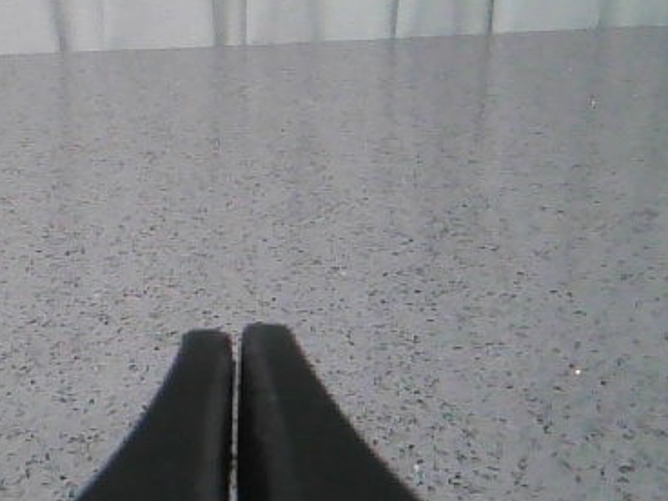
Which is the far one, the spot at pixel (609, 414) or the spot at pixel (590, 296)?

spot at pixel (590, 296)

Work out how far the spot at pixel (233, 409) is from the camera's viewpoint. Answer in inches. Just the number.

4.1

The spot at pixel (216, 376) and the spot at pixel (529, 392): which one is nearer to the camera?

spot at pixel (216, 376)

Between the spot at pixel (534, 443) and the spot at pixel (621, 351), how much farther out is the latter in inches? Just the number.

2.0

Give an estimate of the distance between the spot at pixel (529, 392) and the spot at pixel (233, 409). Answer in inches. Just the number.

9.2

